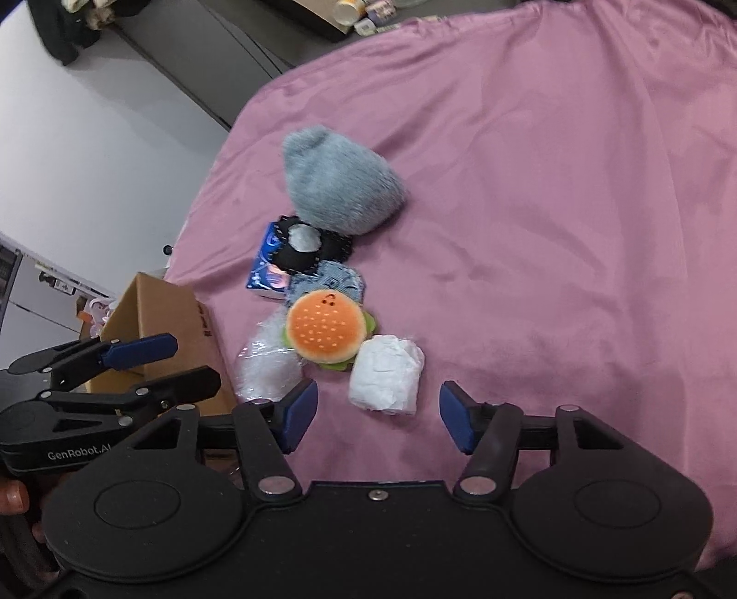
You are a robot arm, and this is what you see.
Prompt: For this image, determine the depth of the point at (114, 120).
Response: Roughly 36.6 in.

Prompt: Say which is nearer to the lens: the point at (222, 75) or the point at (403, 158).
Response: The point at (403, 158) sits closer.

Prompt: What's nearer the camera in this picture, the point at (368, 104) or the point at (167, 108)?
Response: The point at (368, 104) is nearer.

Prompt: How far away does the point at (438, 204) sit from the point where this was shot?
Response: 9.8 in or so.

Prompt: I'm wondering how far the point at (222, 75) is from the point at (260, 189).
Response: They're about 47.0 in apart.

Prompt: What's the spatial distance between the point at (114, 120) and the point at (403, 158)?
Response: Straight line: 55.6 in.

